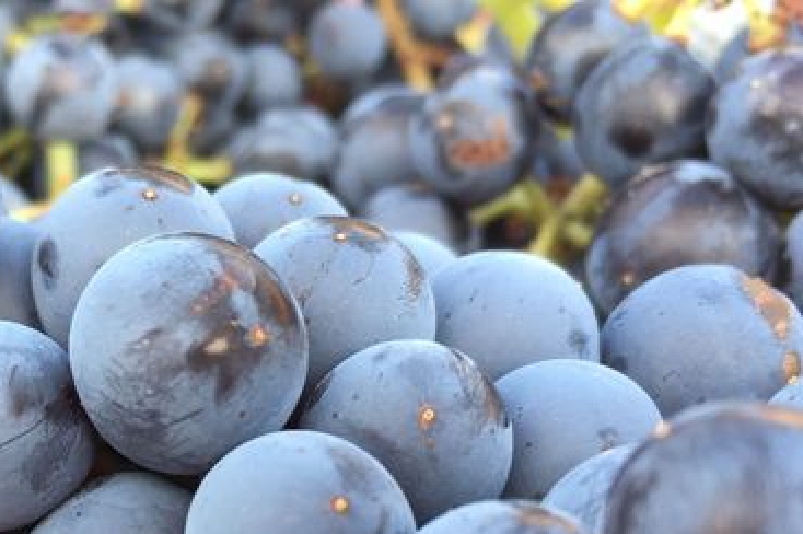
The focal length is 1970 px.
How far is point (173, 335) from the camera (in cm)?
11.6
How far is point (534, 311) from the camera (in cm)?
13.4
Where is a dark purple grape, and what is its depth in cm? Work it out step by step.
Pixel: (187, 351)
Opposite edges: (92, 419), (281, 283)
Size in the image = sqrt((281 - 92)^2 + (419 - 283)^2) = 233 px
Real size: about 1.4 cm
Distance from the camera = focal length * real size / size in the image = 1970 * 1.4 / 233 = 11.8 cm
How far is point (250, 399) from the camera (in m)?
0.118
